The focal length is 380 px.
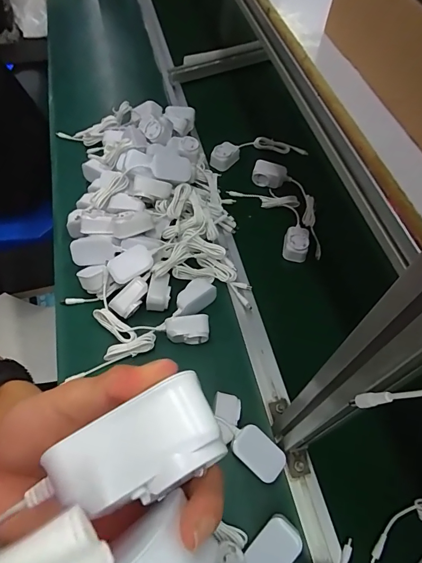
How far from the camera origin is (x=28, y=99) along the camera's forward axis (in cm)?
109.4

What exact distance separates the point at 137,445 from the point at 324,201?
785 mm

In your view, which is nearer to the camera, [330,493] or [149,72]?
[330,493]

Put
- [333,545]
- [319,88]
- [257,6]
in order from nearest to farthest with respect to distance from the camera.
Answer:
[319,88] → [257,6] → [333,545]

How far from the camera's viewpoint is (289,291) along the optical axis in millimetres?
750

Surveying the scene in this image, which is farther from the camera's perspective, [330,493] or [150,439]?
[330,493]

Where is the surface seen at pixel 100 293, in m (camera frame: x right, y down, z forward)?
(-0.183, 0.021, 0.627)

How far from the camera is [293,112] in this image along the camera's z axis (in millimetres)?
1014

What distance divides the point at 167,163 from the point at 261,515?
1.903 feet

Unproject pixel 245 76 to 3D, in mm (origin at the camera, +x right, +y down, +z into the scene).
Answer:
(94, -564, 1034)

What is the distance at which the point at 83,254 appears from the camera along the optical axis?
63.5 centimetres

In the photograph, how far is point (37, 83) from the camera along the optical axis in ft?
3.667

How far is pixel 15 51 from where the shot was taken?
1133 millimetres

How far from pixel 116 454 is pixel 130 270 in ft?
1.603

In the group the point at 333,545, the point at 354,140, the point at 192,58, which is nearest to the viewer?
the point at 354,140

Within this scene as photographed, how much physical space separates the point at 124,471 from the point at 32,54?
1352 mm

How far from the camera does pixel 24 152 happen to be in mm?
1172

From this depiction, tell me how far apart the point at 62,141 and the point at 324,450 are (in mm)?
814

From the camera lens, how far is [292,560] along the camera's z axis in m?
0.439

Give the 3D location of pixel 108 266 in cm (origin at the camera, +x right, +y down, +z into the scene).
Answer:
(-16.6, -2.4, 60.8)

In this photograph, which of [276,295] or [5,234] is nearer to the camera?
[276,295]

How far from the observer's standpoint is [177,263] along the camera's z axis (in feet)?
2.081

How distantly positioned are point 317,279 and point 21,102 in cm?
99.4
